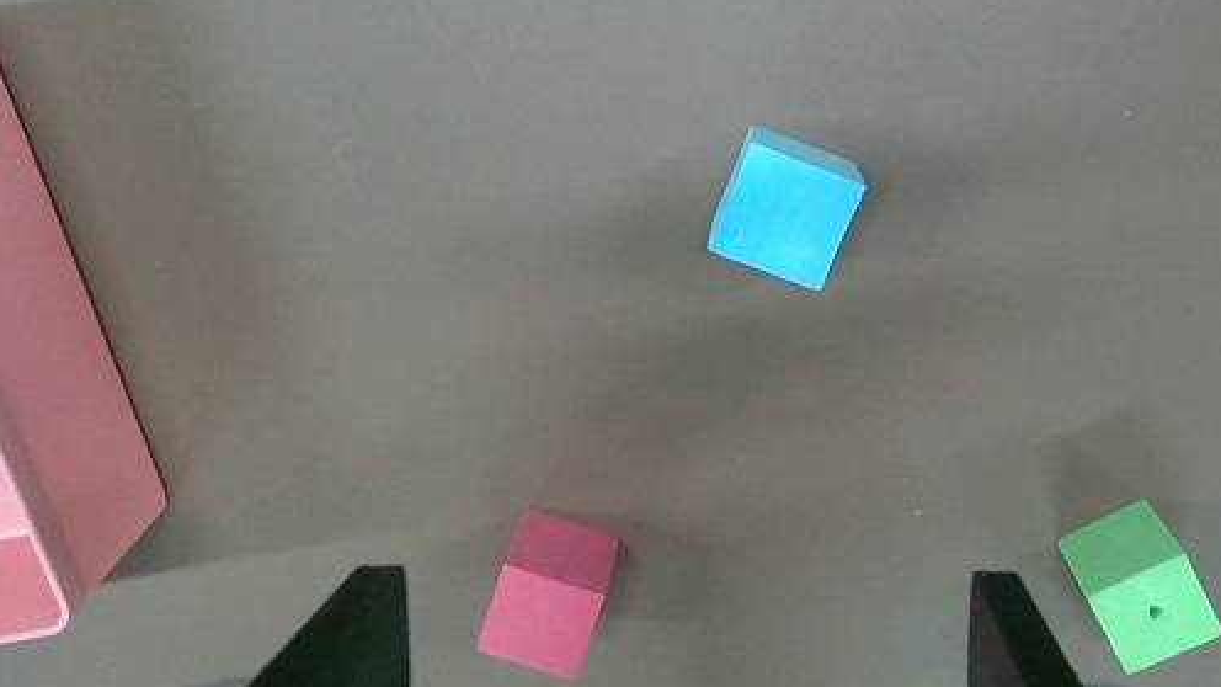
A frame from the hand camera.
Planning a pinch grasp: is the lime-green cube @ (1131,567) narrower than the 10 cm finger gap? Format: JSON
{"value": true}
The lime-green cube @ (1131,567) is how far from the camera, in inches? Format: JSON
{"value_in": 21.2}
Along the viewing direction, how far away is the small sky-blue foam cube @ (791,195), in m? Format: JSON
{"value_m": 0.469}
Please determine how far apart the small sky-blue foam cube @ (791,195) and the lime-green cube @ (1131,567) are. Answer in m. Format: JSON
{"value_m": 0.293}
